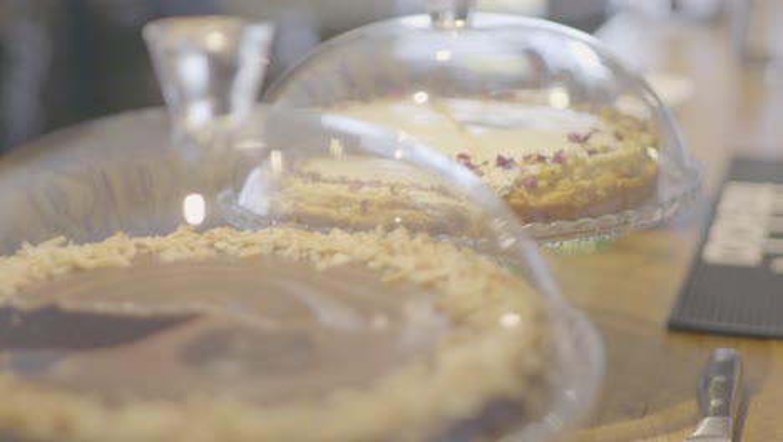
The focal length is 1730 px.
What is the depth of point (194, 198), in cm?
103.8
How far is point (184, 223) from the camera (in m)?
1.021
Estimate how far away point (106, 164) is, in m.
1.044
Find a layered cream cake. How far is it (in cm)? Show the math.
Position in the image: (532, 149)
Endpoints: (328, 109), (656, 179)
Apparent size = √((656 - 328)² + (179 - 109)²) = 335 px
Physical size ≈ 23.2 cm
Depth = focal length × physical size / apparent size = 1730 × 23.2 / 335 = 119.8 cm
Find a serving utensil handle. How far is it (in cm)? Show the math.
Position in the image: (720, 384)
Endpoints: (715, 416), (728, 349)
Apparent size = √((728 - 715)² + (416 - 349)²) = 68 px
Physical size ≈ 4.4 cm
Depth = focal length × physical size / apparent size = 1730 × 4.4 / 68 = 111.9 cm
